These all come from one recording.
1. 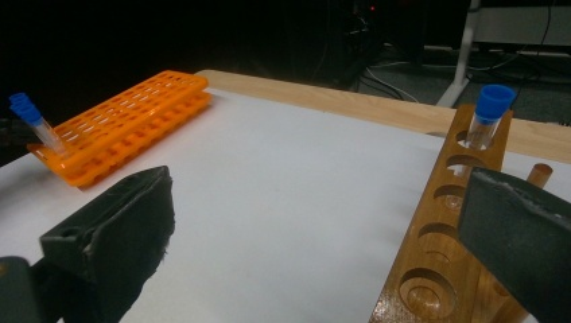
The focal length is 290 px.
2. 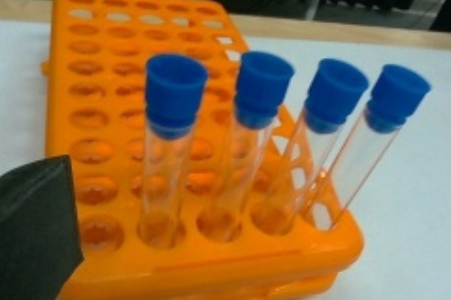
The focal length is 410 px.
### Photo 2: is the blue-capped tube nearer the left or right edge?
right

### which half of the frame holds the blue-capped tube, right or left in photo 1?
left

